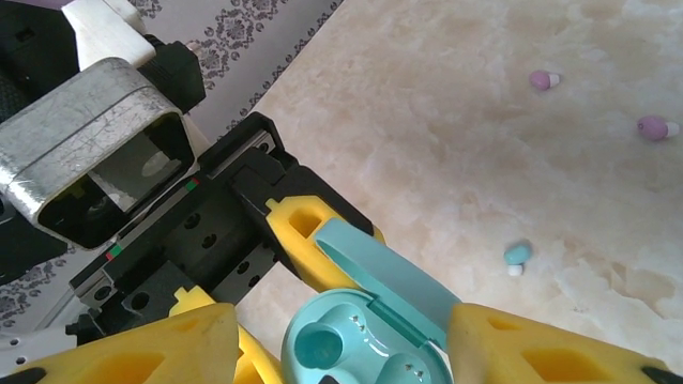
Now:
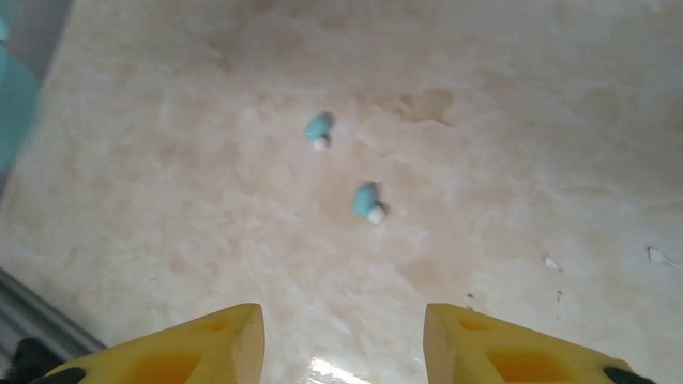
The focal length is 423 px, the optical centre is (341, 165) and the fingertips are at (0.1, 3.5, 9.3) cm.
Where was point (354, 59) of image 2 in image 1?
[574, 206]
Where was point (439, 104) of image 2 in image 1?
[655, 290]
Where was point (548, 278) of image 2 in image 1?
out of view
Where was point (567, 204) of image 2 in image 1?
out of view
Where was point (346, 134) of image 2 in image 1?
[543, 271]
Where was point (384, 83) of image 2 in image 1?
[599, 243]
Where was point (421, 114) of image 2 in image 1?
[631, 291]
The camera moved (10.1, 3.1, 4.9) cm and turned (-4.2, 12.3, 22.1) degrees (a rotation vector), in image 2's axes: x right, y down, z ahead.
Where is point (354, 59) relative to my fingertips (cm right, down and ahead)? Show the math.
Same point in image 1: (574, 206)
Lens distortion: small
With the camera's turn undone = (574, 206) rotated by (4.2, -12.3, -22.1) degrees = (462, 107)
Parallax in x = 462 - 354 = 108 px
Pixels from centre = 462 - 341 = 121 px
Depth = (focal length · move right - pixels from centre · move ahead) / parallax = (423 · 10.1 - 121 · 4.9) / 108 = (4272.3 - 592.9) / 108 = 3679.4 / 108 = 34.1 cm
Right of the camera = (x - centre x) · depth / focal length = (354 - 341) · 34.1 / 423 = 1.0 cm
Down from the camera = (y - centre y) · depth / focal length = (59 - 165) · 34.1 / 423 = -8.5 cm
From the fingertips = (right, down, depth) - fingertips = (1.0, -8.5, 34.1) - (0.1, 3.5, 9.3) = (0.9, -12.0, 24.8) cm
Between the fingers? no
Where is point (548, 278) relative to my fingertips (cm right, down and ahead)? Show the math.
Same point in image 1: out of view, so can't triangulate
Depth by eye ≈ 24.3 cm
Right of the camera ≈ 12.0 cm
Down from the camera ≈ 6.6 cm
From the fingertips = (right, down, depth) - fingertips = (12.0, 6.6, 24.3) - (0.1, 3.5, 9.3) = (11.9, 3.1, 15.0) cm
Between the fingers? no
